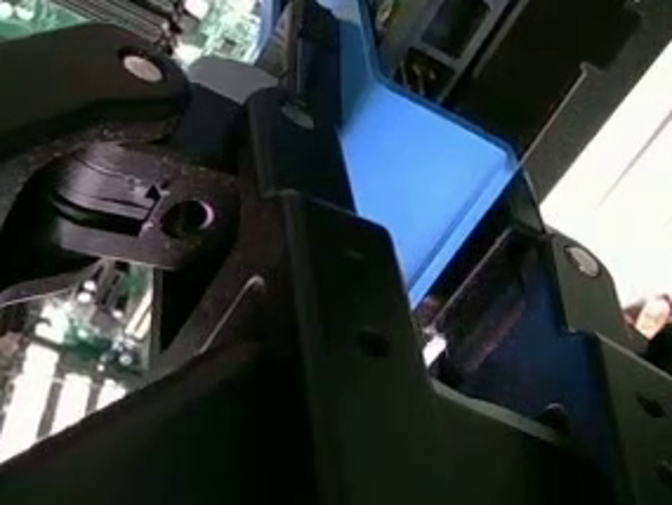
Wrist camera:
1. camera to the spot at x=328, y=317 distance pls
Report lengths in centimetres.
around 8.5 cm
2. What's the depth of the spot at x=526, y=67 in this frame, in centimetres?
around 13.6 cm
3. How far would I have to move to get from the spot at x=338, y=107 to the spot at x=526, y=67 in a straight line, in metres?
around 0.029 m
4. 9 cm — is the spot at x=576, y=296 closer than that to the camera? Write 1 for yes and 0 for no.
0
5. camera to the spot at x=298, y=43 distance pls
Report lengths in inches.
around 5.6 in
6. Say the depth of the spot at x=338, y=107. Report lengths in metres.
around 0.130 m
